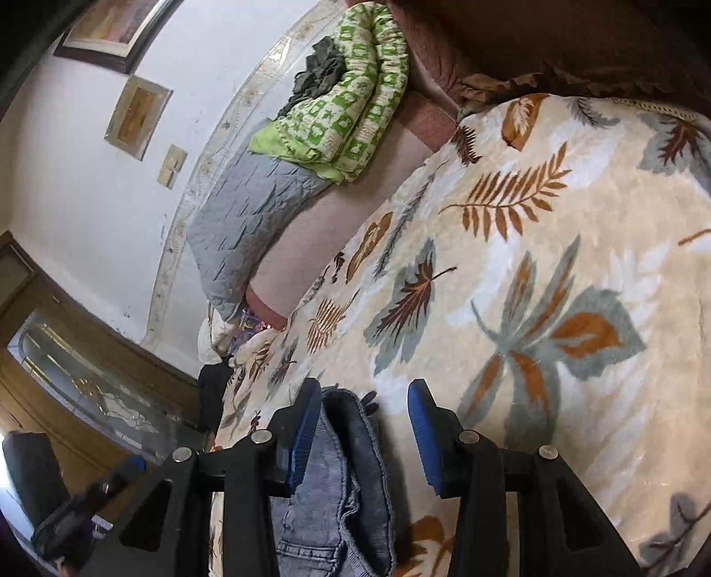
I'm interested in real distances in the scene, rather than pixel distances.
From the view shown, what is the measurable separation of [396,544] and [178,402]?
154.7cm

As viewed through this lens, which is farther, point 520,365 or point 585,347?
point 520,365

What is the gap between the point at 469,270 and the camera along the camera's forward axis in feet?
0.85

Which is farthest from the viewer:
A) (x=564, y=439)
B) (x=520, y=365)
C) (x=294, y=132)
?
(x=294, y=132)

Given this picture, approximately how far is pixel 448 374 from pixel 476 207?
0.21 meters

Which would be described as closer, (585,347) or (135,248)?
(585,347)

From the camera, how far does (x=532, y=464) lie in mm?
58

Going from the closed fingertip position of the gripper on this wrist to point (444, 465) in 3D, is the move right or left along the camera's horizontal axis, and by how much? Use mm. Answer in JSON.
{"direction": "right", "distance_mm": 22}

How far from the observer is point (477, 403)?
173 millimetres

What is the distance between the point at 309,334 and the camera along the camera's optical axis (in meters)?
0.56

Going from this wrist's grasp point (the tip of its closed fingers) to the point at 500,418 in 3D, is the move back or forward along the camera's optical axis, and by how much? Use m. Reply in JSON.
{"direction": "forward", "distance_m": 0.021}

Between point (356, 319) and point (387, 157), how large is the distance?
1.304ft

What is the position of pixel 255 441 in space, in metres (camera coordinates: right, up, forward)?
(-0.031, -0.038, 0.071)

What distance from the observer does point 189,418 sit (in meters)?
1.23

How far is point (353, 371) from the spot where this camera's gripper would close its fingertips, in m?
0.23

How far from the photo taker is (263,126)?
0.67m

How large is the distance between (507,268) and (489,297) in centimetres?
3.2

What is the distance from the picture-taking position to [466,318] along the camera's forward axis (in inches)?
9.05

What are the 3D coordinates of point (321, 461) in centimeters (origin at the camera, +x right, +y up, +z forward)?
(-3.1, -12.3, 20.1)

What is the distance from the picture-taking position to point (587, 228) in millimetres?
150

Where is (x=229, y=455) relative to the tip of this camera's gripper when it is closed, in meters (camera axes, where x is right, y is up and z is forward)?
(-0.038, -0.004, -0.066)

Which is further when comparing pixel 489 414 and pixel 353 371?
pixel 353 371

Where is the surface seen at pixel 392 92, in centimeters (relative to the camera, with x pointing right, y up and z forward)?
(7.1, 46.8, 43.5)

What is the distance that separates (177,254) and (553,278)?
1.29 metres

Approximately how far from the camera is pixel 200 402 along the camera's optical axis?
0.94m

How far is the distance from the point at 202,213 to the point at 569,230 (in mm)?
1027

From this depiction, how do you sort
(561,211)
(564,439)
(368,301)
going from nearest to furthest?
(564,439)
(561,211)
(368,301)
